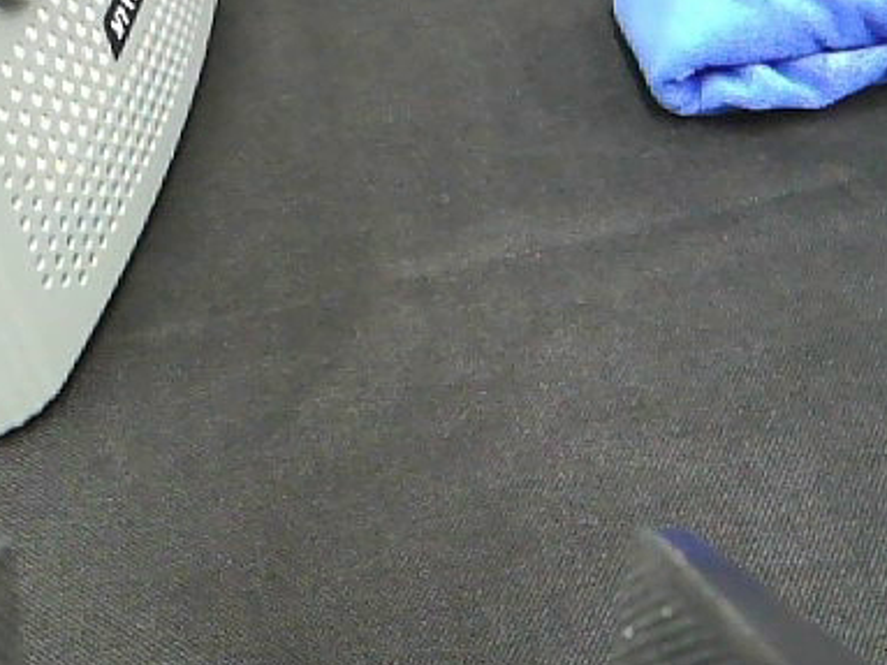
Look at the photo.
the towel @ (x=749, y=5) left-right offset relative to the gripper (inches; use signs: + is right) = 7.5
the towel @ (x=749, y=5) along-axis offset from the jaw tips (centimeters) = 40.2
